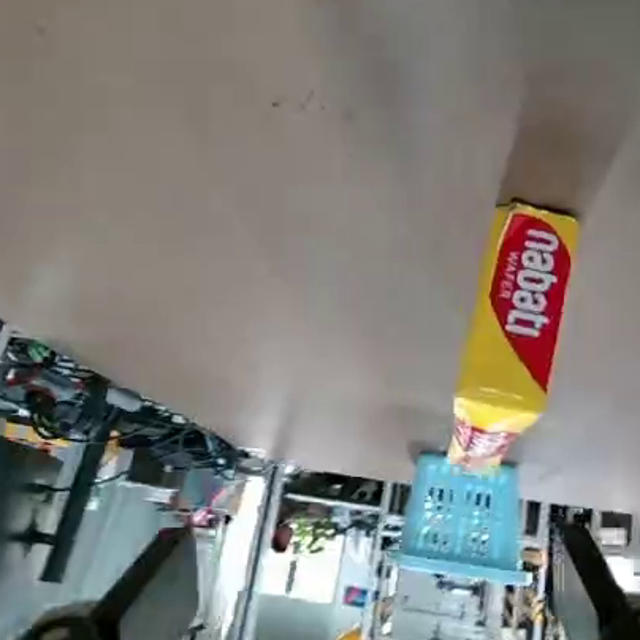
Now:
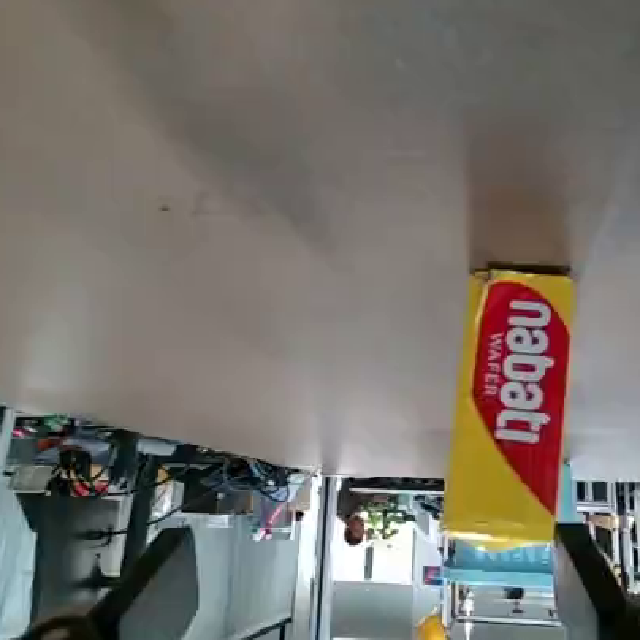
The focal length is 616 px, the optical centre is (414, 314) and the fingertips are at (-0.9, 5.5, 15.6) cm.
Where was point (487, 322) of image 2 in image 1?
[507, 242]
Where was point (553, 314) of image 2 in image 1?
[560, 243]
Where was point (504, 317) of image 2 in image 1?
[522, 240]
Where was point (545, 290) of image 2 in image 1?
[556, 225]
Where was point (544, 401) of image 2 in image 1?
[546, 307]
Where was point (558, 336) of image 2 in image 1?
[562, 260]
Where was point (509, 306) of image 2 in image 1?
[526, 233]
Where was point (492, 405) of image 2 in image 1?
[505, 305]
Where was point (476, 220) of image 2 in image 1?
[515, 152]
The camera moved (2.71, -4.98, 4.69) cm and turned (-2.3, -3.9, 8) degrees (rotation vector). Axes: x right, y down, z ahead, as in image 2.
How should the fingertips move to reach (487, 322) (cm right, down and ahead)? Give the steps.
Same point in image 1: (507, 242)
Lens distortion: small
With the camera's turn undone = (507, 242) rotated by (2.3, 3.9, -8) degrees = (538, 200)
Parallax in y = 200 - 322 = -122 px
Pixels from centre = 200 - 314 = -114 px
Depth = (focal length · move down - pixels from centre · move ahead) / parallax = (616 · (-4.98) - (-114) · 4.69) / (-122) = (-3067.68 - (-534.66)) / (-122) = -2533.02 / (-122) = 20.8 cm
Right of the camera = (x - centre x) · depth / focal length = (487 - 414) · 20.8 / 616 = 2.5 cm
Down from the camera = (y - centre y) · depth / focal length = (322 - 314) · 20.8 / 616 = 0.3 cm
Offset = (right, down, depth) - fingertips = (2.5, 0.3, 20.8) - (-0.9, 5.5, 15.6) = (3.4, -5.2, 5.2) cm
Between the fingers? no
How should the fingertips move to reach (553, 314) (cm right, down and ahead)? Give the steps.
Same point in image 1: (560, 243)
Lens distortion: small
With the camera's turn undone = (560, 243) rotated by (2.3, 3.9, -8) degrees = (593, 193)
Parallax in y = 193 - 314 = -121 px
Pixels from centre = 193 - 314 = -121 px
Depth = (focal length · move down - pixels from centre · move ahead) / parallax = (616 · (-4.98) - (-121) · 4.69) / (-121) = (-3067.68 - (-567.49)) / (-121) = -2500.19 / (-121) = 20.7 cm
Right of the camera = (x - centre x) · depth / focal length = (553 - 414) · 20.7 / 616 = 4.7 cm
Down from the camera = (y - centre y) · depth / focal length = (314 - 314) · 20.7 / 616 = 0.0 cm
Offset = (right, down, depth) - fingertips = (4.7, 0.0, 20.7) - (-0.9, 5.5, 15.6) = (5.6, -5.5, 5.1) cm
Between the fingers? no
